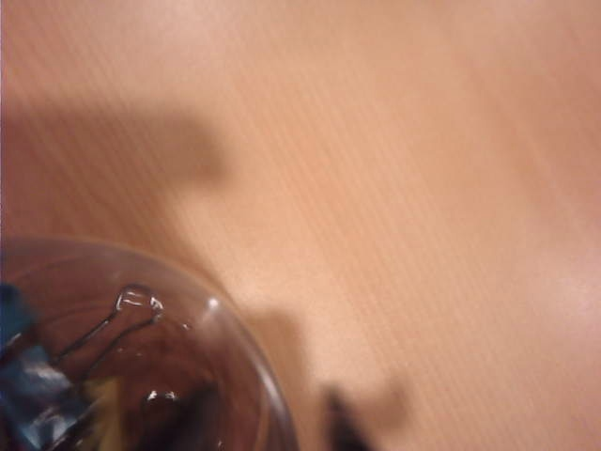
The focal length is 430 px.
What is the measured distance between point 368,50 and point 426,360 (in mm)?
129

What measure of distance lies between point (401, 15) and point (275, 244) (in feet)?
0.375

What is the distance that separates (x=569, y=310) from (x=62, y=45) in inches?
9.00

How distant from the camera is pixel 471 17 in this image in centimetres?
19.4

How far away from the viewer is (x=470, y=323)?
0.175 m

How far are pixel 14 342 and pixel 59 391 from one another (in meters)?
0.019

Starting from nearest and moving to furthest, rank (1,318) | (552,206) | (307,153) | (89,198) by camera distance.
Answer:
(1,318) < (89,198) < (307,153) < (552,206)

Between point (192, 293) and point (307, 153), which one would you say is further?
point (307, 153)

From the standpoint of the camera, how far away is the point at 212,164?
160 mm

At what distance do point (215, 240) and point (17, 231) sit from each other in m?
0.064

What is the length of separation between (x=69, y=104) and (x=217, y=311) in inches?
3.52

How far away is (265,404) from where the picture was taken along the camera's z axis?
146mm

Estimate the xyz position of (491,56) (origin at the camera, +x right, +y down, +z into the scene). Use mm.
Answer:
(84, -76, 194)

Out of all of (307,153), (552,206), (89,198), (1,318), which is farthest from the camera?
(552,206)

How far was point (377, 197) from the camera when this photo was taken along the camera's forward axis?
0.173m

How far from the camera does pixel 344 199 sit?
0.557ft

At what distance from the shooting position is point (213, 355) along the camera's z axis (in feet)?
0.464

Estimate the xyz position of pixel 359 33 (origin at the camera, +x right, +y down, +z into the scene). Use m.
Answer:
(0.022, -0.080, 0.181)

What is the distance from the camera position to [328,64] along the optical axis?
0.176m

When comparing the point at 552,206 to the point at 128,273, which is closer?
the point at 128,273

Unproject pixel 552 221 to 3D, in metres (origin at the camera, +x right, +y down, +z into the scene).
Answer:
(0.110, -0.001, 0.191)

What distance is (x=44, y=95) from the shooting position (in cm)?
15.0

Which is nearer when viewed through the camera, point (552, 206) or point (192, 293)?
point (192, 293)
